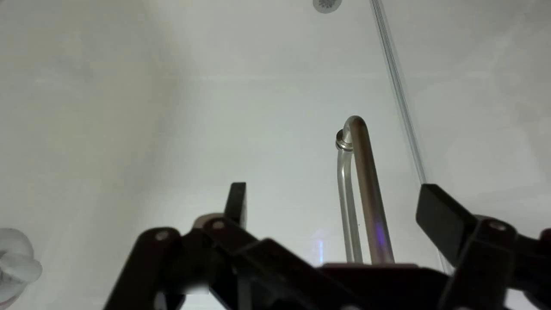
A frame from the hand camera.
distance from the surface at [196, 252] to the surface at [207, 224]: 1.0 centimetres
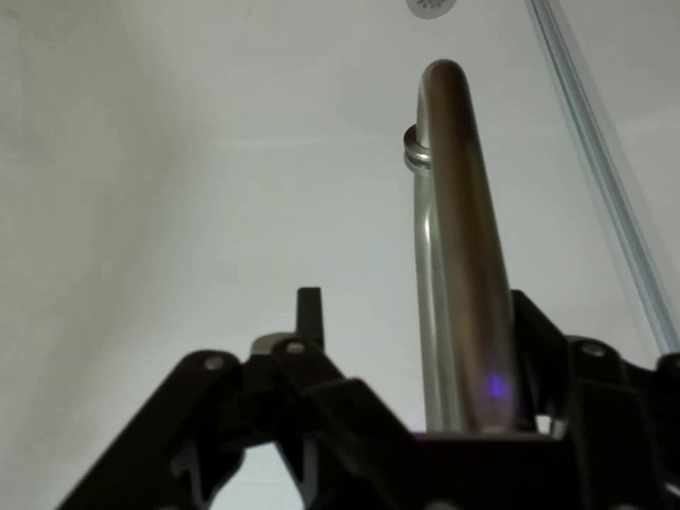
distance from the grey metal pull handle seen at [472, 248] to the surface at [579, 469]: 7.9 centimetres
